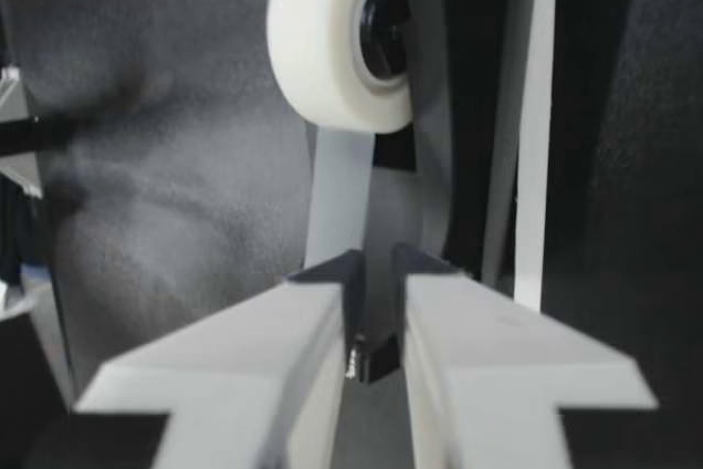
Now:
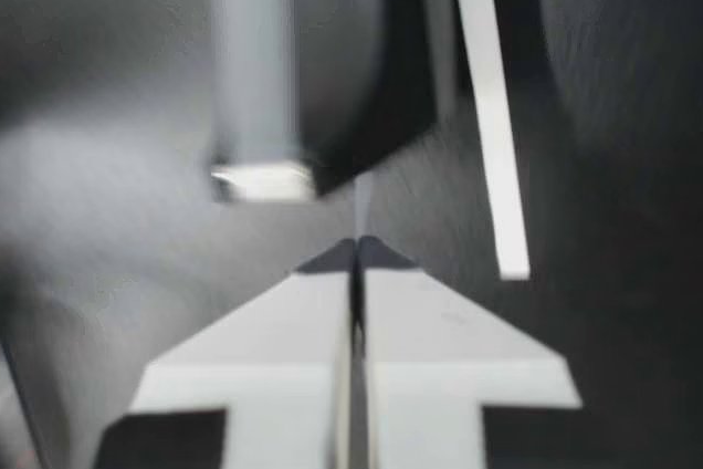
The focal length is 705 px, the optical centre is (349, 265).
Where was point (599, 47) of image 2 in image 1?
[621, 281]
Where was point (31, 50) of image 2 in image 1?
[130, 95]
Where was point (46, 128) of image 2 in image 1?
[132, 162]
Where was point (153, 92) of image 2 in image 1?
[234, 170]
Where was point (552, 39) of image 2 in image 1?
[583, 260]
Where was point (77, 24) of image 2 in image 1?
[176, 91]
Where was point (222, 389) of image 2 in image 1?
on the gripper
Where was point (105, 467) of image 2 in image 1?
on the gripper
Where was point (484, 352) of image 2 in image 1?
on the gripper
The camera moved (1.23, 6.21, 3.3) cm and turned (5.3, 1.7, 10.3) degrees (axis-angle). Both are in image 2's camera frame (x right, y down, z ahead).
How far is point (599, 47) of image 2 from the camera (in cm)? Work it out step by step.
Match in image 1: (621, 281)
Lens distortion: small
Without the rotation = (621, 281) rotated by (-5.3, -1.7, -10.3) degrees = (602, 299)
Disparity in y = 299 - 47 = 252 px
Pixels from centre = 299 - 265 = 34 px
Depth = (focal length · move down - pixels from centre · move ahead) / disparity = (705 · 6.21 - 34 · 3.3) / 252 = (4378.05 - 112.2) / 252 = 4265.85 / 252 = 16.9 cm
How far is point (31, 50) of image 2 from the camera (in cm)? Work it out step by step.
Match in image 1: (130, 95)
Lens distortion: small
Without the rotation = (130, 95) rotated by (-5.3, -1.7, -10.3) degrees = (89, 204)
Disparity in y = 204 - 50 = 154 px
Pixels from centre = 204 - 265 = -61 px
Depth = (focal length · move down - pixels from centre · move ahead) / disparity = (705 · 6.21 - (-61) · 3.3) / 154 = (4378.05 - (-201.3)) / 154 = 4579.35 / 154 = 29.7 cm
